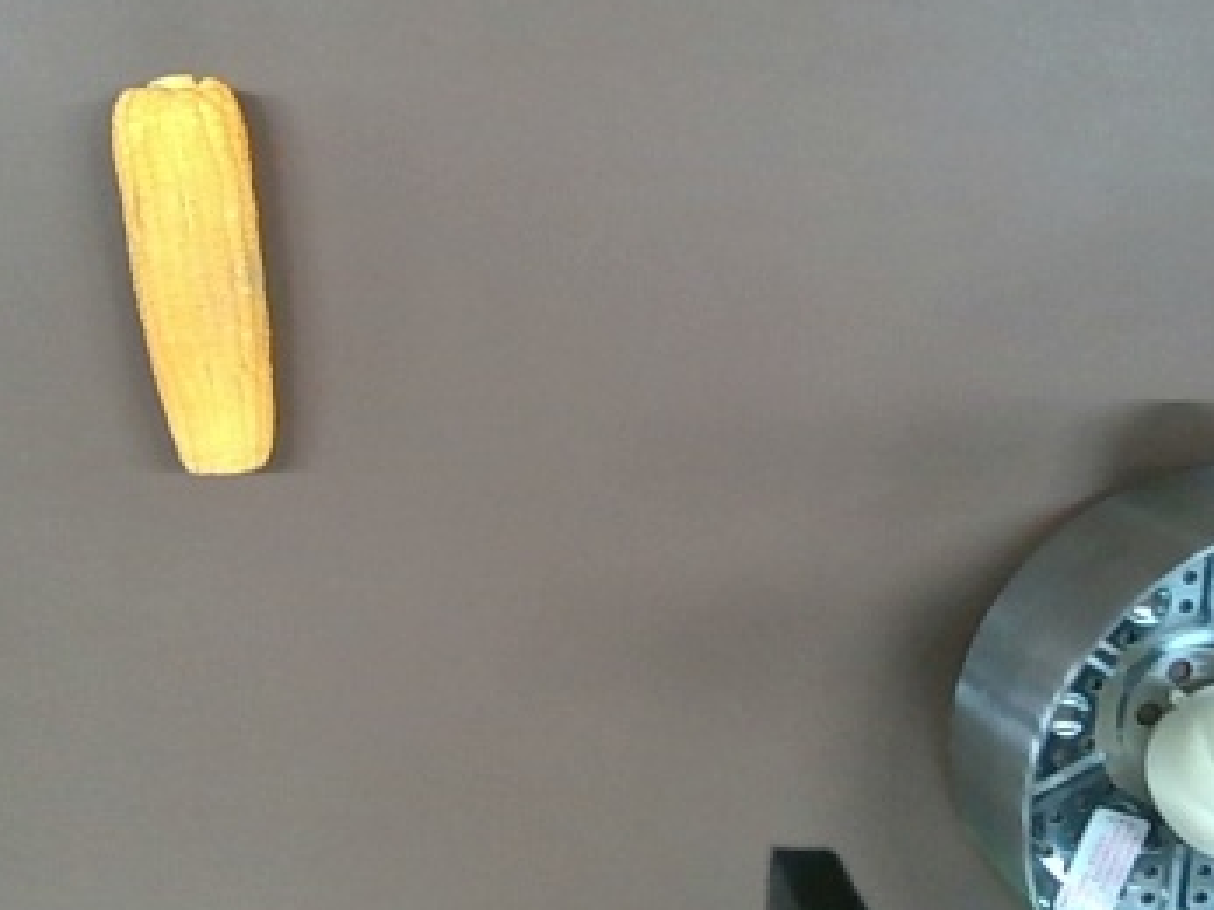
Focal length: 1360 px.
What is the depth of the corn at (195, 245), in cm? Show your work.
Physical size ≈ 15.4 cm
Edges: (170, 77), (229, 471)
Size in the image = √((229 − 170)² + (471 − 77)²) = 398 px
Distance from the camera = focal length × physical size / size in the image = 1360 × 15.4 / 398 = 52.6 cm
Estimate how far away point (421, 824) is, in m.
0.607
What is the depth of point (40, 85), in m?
0.539
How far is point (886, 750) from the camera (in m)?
0.612
